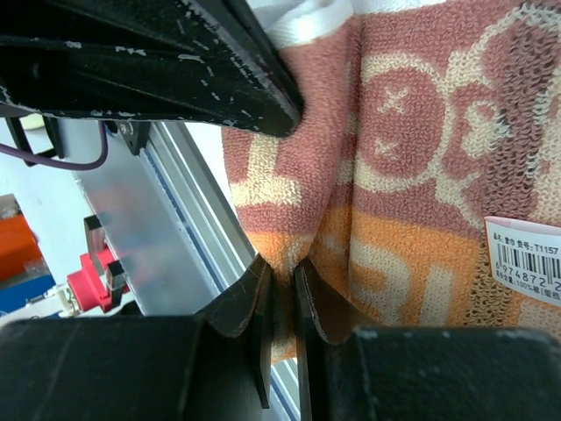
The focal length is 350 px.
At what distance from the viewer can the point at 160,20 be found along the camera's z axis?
0.08m

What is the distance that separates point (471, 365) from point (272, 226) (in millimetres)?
89

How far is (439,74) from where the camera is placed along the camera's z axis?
93mm

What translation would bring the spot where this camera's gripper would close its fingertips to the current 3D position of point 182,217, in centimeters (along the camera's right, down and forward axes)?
(-9.6, -1.7, 17.2)

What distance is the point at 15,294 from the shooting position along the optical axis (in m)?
2.13

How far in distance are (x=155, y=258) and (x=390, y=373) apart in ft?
1.57

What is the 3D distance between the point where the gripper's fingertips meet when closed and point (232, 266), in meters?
0.14

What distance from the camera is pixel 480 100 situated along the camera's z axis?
86mm

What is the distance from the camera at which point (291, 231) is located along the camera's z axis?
11.6cm

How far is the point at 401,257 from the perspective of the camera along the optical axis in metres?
0.11

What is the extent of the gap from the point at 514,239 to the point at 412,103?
46mm

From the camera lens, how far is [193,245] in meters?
0.32

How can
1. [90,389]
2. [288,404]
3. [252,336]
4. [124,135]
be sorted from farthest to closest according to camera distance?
[124,135]
[288,404]
[252,336]
[90,389]

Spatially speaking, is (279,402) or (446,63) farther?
(279,402)

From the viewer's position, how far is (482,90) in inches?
3.35

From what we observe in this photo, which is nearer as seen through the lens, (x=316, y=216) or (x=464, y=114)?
(x=464, y=114)

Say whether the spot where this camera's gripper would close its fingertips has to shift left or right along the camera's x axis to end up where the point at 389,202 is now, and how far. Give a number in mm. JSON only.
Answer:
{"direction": "right", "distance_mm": 34}

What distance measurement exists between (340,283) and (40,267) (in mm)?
2918

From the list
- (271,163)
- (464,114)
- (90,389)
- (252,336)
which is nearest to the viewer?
(90,389)

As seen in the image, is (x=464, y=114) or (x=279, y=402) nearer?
(x=464, y=114)

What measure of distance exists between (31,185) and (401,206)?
282.6cm

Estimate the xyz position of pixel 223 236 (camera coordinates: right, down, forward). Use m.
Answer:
(-0.050, 0.016, 0.271)

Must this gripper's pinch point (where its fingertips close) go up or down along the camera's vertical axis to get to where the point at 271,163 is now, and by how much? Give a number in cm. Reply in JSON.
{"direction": "up", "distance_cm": 3.6}

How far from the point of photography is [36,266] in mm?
2417

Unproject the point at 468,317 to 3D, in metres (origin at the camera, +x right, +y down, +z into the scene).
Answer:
(0.053, 0.030, 0.100)

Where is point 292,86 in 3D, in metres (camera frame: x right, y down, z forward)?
(0.001, -0.040, 0.107)

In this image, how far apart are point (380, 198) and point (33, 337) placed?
0.10 meters
